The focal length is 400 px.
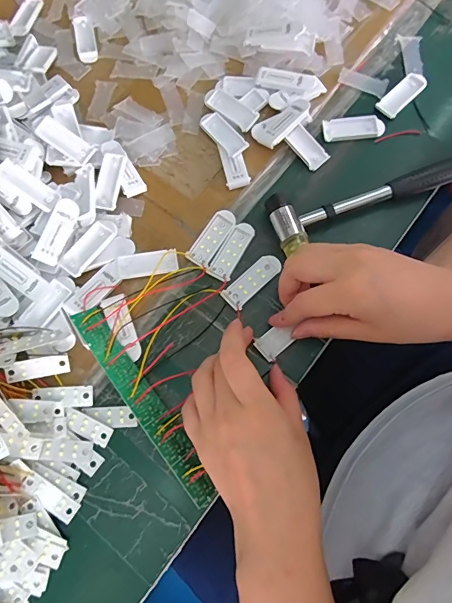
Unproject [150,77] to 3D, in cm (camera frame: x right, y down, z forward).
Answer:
(-7.6, -22.6, 40.6)

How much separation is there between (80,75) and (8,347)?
289mm

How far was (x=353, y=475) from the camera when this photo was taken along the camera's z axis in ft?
1.16

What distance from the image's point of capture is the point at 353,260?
0.910 feet

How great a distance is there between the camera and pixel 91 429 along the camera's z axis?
1.058 ft

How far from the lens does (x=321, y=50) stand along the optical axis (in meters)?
0.41

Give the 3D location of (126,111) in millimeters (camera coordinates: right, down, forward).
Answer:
(-97, -185, 392)

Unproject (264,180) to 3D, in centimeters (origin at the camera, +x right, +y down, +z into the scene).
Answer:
(3.6, -11.3, 37.6)

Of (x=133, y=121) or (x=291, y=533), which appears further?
(x=133, y=121)

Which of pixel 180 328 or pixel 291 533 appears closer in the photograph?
pixel 291 533

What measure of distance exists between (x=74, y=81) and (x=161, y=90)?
94 mm

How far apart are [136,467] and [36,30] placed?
463 mm

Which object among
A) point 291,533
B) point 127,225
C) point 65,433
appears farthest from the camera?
point 127,225

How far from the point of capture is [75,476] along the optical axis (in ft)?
1.03

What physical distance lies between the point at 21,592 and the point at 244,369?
0.768 ft

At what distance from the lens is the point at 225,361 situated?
26.6 cm

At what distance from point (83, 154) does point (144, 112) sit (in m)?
0.07

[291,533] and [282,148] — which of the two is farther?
[282,148]

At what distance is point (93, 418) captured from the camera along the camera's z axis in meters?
0.32

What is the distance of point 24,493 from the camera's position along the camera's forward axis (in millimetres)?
306

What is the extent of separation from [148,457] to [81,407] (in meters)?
0.07

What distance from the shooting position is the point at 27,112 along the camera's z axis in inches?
14.81

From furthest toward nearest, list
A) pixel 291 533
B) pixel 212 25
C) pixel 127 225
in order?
pixel 212 25
pixel 127 225
pixel 291 533
